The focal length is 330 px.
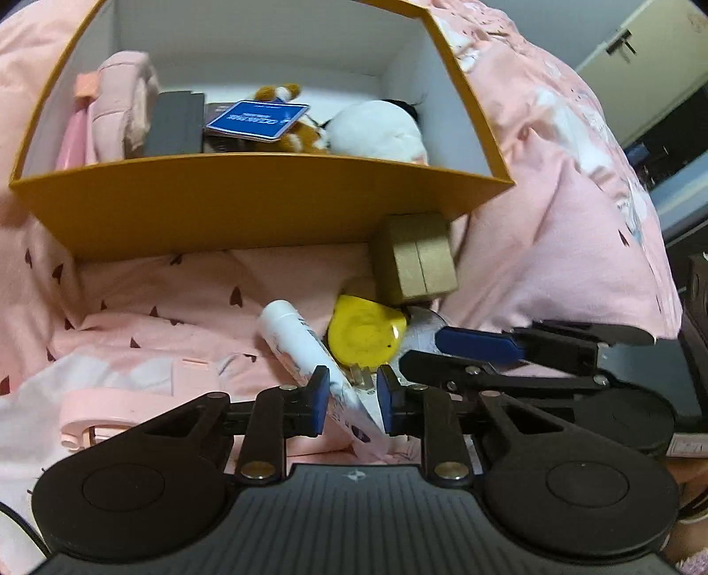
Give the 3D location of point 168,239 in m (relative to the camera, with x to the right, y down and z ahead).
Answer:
(-0.119, -0.036, 0.184)

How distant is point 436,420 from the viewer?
0.08m

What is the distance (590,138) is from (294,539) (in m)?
0.50

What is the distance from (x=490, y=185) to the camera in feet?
0.64

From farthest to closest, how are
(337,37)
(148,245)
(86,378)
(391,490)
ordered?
1. (337,37)
2. (148,245)
3. (86,378)
4. (391,490)

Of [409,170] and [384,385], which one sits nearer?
[384,385]

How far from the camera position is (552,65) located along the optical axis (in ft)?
2.96

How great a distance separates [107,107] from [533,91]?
38.9 cm

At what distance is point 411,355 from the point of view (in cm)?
17.8

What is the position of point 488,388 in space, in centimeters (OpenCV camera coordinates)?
(5.8, 4.1, 13.4)

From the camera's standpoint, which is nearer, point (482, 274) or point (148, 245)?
point (148, 245)

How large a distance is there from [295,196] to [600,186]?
14.26 inches

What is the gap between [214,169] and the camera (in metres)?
0.13

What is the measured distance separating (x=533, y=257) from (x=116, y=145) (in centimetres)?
27.7

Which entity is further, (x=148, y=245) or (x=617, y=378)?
(x=148, y=245)

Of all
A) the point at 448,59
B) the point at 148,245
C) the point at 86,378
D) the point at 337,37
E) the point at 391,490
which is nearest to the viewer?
the point at 391,490

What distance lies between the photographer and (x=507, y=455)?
61 millimetres

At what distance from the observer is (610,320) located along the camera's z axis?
17.4cm

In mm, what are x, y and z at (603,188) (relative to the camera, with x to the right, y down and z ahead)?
(299, -130, 303)

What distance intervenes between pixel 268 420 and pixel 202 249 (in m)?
0.17

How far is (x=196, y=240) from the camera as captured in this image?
196 millimetres

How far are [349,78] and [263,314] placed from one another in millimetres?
279

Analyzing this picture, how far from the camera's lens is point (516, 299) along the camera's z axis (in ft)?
0.69
